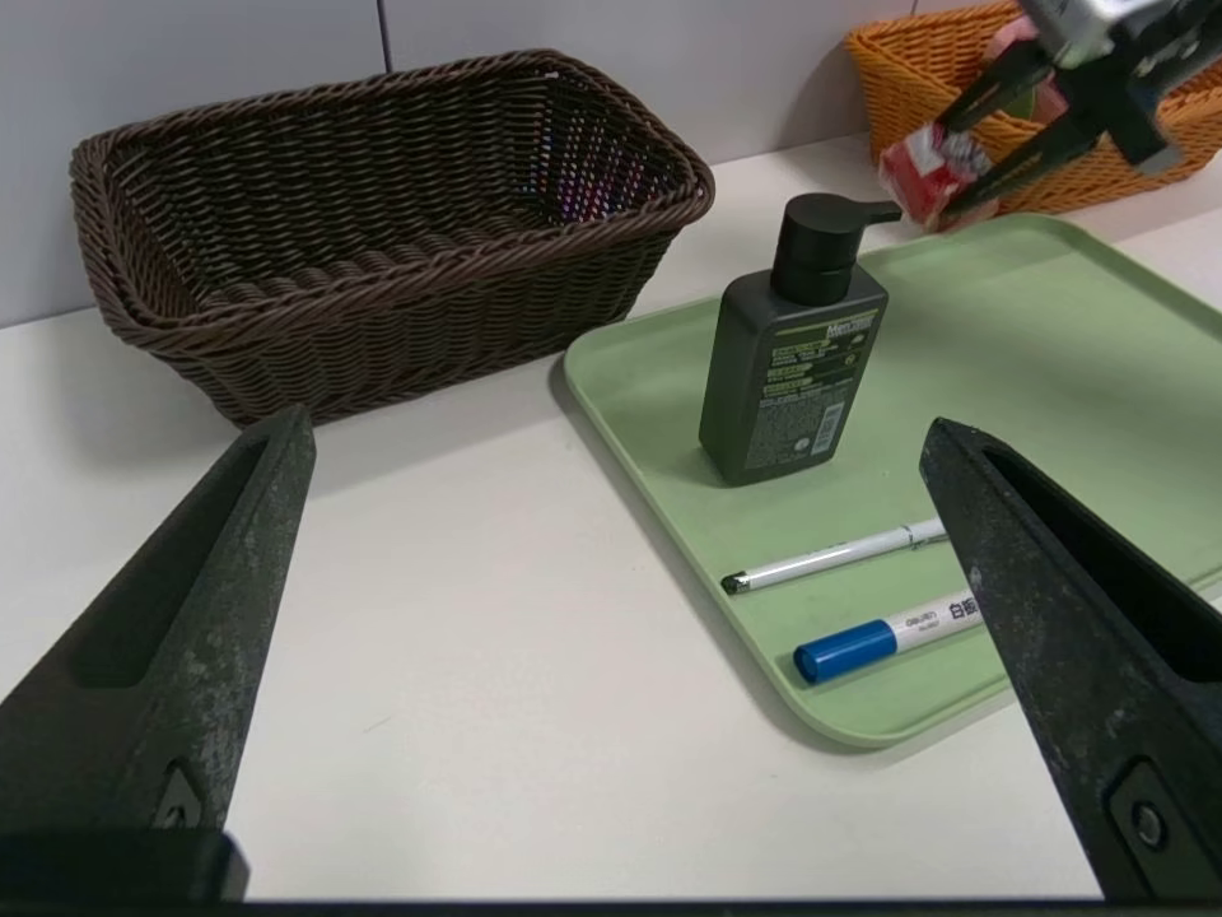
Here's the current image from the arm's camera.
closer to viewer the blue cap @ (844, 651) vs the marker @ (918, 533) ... the blue cap
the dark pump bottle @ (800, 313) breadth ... 7 cm
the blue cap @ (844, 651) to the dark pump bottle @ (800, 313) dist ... 13 cm
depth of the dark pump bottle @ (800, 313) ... 33 cm
